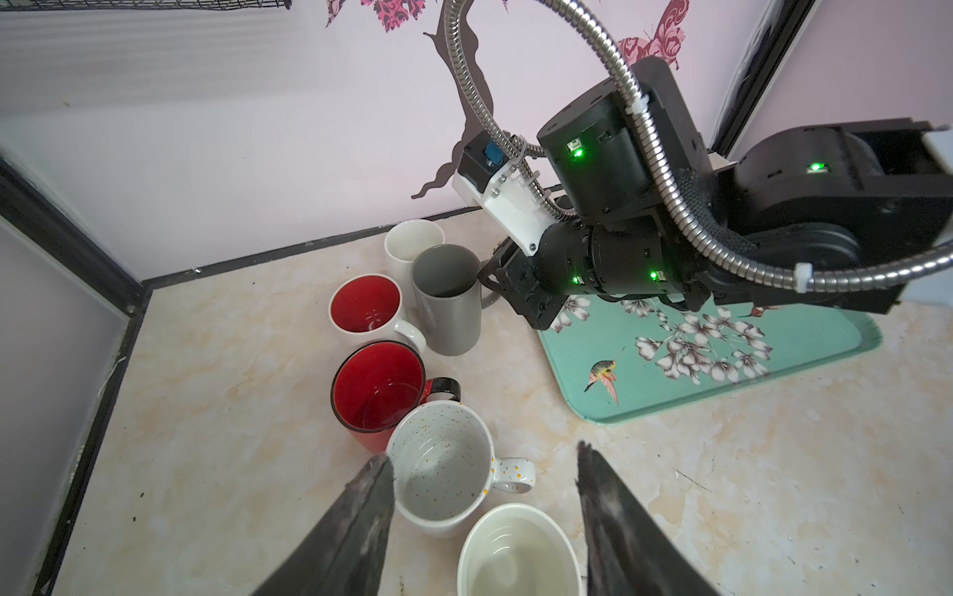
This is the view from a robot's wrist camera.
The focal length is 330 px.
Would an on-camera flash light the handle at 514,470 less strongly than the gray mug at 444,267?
no
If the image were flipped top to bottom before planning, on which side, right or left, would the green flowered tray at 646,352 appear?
right
